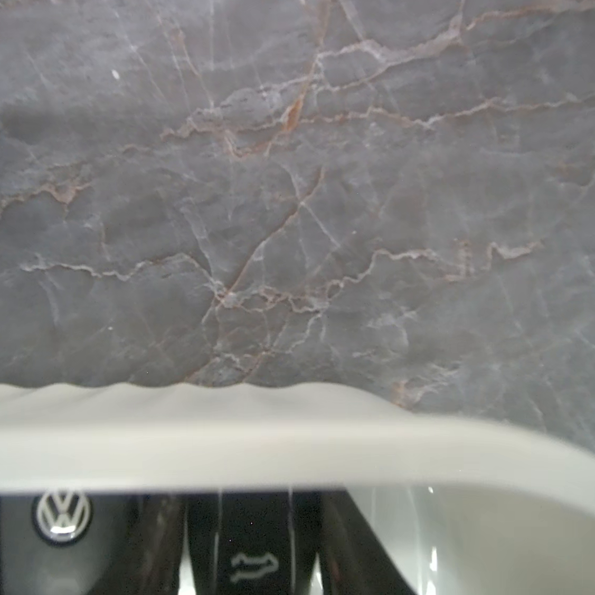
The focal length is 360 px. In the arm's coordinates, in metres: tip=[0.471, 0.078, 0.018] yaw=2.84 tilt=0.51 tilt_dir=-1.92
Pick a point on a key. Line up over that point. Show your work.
Key: at (251, 559)
Spot straight below the gripper: (253, 481)
Gap right in the picture ≈ -0.001 m
Gap up in the picture ≈ -0.007 m
Picture right, in the arm's axes = (cos(yaw), sin(yaw)) = (cos(2.84), sin(2.84)) = (-0.955, 0.297)
Picture up, in the arm's axes = (-sin(yaw), cos(yaw)) = (-0.297, -0.955)
Move = gap right × picture right + gap up × picture up = -0.001 × (-0.955, 0.297) + (-0.007) × (-0.297, -0.955) = (0.003, 0.006) m
New position = tip + move = (0.471, 0.078) + (0.003, 0.006) = (0.474, 0.084) m
Distance to move = √(0.003² + 0.006²) = 0.007 m
Lined up already (within 0.02 m)? 0.007 < 0.02, so yes
